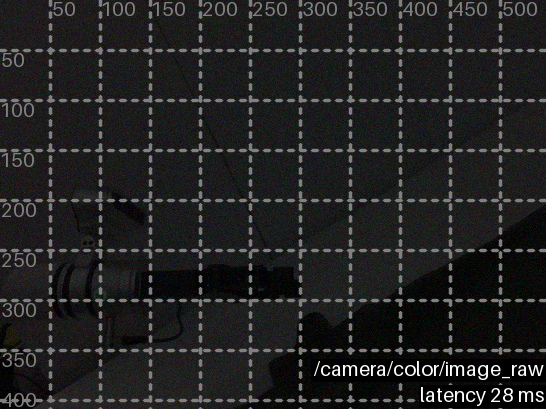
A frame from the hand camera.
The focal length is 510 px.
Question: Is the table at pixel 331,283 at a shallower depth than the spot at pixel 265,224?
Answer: yes

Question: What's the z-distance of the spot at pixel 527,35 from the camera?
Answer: approx. 104.5 cm

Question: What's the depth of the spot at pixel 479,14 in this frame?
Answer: approx. 99.7 cm

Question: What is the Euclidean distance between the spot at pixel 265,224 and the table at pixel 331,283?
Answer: approx. 23.2 cm

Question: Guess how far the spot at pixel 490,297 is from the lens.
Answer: approx. 49.1 cm

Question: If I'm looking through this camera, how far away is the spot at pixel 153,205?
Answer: approx. 81.1 cm

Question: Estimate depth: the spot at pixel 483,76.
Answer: approx. 102.1 cm

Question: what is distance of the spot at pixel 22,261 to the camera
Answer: approx. 74.7 cm

